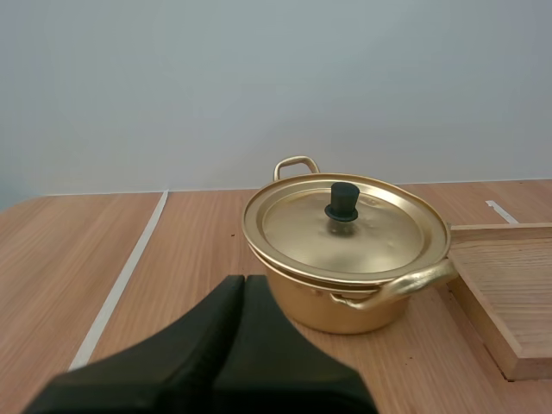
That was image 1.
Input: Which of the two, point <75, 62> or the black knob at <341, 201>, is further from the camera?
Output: Point <75, 62>.
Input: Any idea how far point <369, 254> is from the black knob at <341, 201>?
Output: About 4.9 cm.
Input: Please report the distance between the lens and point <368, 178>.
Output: About 34.9 cm.
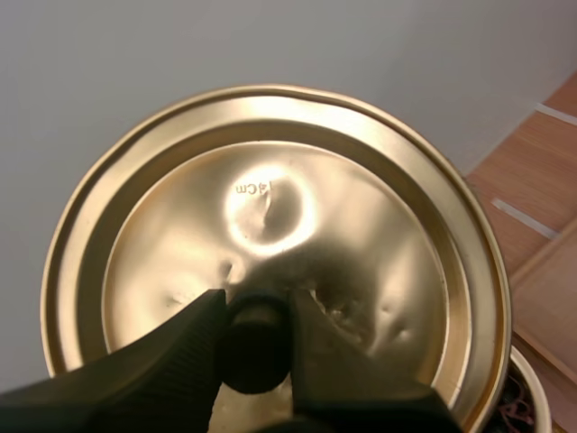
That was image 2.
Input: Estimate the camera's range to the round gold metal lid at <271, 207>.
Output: About 13.6 cm.
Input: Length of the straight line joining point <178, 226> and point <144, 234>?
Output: About 1.4 cm.
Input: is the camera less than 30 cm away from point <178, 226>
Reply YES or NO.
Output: YES.
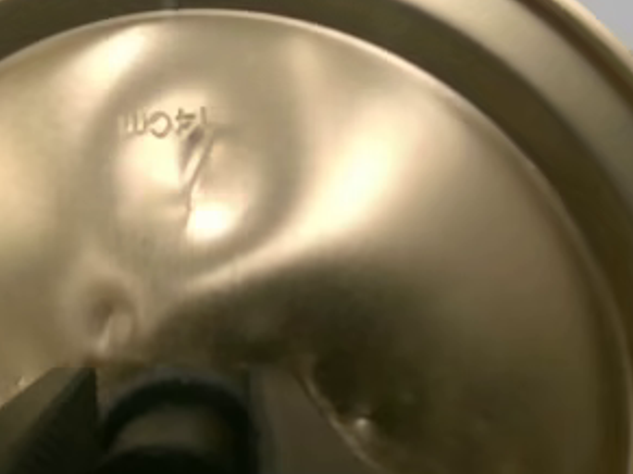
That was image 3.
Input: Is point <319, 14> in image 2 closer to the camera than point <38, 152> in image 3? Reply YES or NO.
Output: NO.
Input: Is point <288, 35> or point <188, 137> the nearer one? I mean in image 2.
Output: Point <188, 137>.
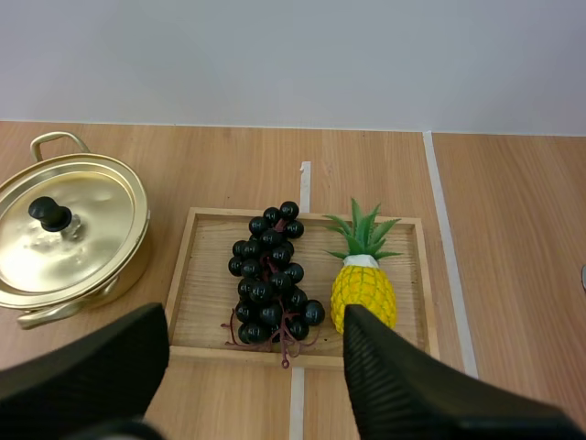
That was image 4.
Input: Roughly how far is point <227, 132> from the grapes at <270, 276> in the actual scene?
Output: About 24.6 cm.
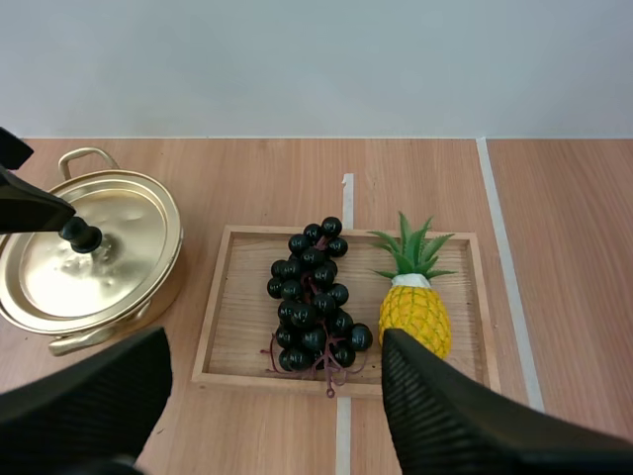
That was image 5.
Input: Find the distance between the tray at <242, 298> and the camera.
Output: About 38.4 cm.
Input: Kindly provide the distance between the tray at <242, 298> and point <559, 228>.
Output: About 34.2 cm.
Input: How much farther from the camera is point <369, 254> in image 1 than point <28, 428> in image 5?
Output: 18.4 cm.
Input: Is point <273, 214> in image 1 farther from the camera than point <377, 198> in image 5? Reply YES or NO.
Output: NO.
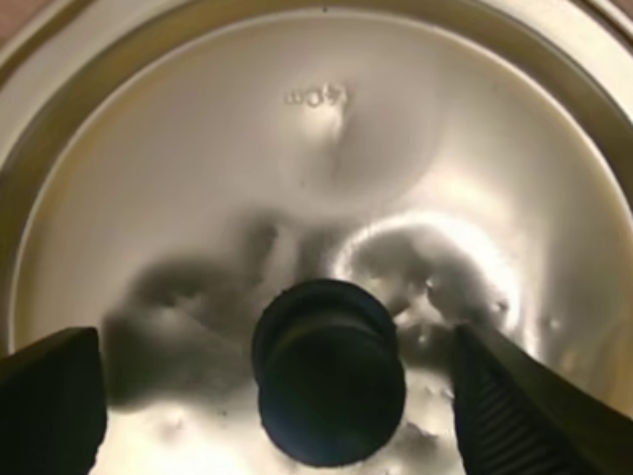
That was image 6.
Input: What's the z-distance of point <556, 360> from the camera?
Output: About 13.4 cm.
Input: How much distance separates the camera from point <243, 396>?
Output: About 14.0 cm.
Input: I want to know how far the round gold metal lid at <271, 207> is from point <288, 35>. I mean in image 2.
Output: About 17.5 cm.
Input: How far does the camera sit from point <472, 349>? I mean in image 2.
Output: About 13.2 cm.
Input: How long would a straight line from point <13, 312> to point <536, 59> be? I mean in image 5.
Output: About 53.8 cm.
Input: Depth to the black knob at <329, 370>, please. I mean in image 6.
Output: About 10.9 cm.
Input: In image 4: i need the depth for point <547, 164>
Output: About 45.7 cm.
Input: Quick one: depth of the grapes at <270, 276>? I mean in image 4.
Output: About 33.5 cm.
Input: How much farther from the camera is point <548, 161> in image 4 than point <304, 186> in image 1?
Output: 11.2 cm.
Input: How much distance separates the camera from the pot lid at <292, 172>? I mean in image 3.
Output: About 13.6 cm.
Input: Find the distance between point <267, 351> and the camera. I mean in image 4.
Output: About 33.5 cm.
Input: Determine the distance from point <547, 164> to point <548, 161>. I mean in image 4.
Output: About 0.5 cm.
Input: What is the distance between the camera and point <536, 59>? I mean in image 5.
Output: About 38.4 cm.
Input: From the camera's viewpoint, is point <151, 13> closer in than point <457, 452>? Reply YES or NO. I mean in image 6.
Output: YES.
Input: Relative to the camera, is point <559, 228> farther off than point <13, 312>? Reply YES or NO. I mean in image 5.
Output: YES.
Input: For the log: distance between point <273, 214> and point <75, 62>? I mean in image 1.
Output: About 32.1 cm.
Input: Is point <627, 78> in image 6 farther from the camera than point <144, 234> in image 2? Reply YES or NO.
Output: NO.
